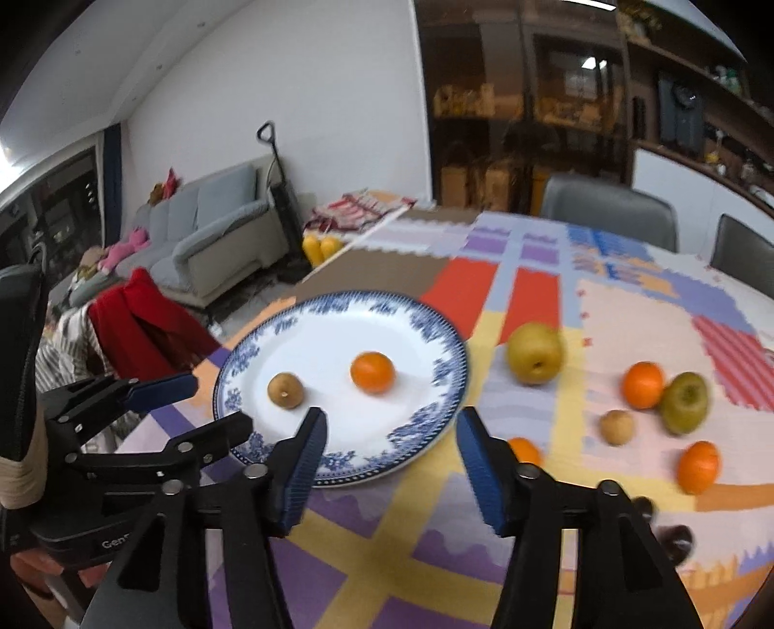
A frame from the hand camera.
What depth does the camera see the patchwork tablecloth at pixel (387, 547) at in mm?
138 mm
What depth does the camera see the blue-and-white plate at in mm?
265 mm
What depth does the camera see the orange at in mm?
214 mm
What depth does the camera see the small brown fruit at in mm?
213 mm
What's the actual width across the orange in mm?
35 mm
